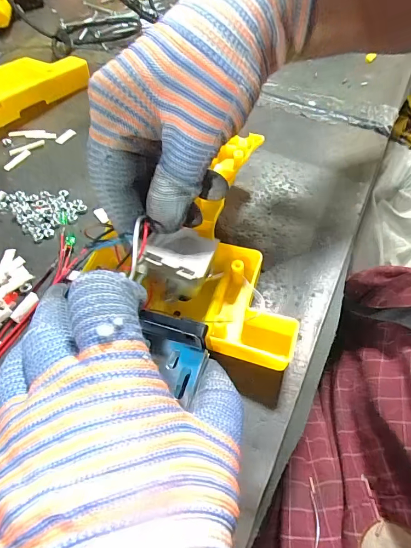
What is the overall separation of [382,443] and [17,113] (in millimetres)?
403

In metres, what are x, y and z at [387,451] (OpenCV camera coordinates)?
(0.123, 0.119, 0.236)

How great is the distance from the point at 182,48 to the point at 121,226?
0.277ft

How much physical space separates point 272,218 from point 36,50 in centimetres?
37.9

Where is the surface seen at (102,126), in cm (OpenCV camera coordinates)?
(-4.6, -6.6, 15.8)

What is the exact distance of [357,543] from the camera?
22.8 centimetres

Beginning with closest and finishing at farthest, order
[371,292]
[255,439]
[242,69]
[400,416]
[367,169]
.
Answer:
[242,69], [255,439], [400,416], [367,169], [371,292]

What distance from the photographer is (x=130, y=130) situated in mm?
159

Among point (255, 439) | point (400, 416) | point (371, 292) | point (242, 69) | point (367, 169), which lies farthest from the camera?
point (371, 292)

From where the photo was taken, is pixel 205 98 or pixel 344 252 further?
pixel 344 252

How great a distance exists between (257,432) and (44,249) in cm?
18.2

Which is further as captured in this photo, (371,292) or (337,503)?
(371,292)

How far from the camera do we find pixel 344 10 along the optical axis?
0.585 ft

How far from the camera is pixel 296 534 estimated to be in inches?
8.86

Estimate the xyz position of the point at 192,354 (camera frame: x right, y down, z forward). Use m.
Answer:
(-0.007, 0.039, 0.172)

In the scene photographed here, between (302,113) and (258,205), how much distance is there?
0.465 ft

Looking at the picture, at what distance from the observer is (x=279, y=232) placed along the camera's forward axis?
25.4 centimetres

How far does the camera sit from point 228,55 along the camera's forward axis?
0.15 m

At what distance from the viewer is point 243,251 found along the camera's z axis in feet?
0.68

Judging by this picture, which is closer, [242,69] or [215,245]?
[242,69]

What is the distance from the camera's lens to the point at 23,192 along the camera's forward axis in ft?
0.90

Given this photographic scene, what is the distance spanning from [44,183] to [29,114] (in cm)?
9.6

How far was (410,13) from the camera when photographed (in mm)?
196
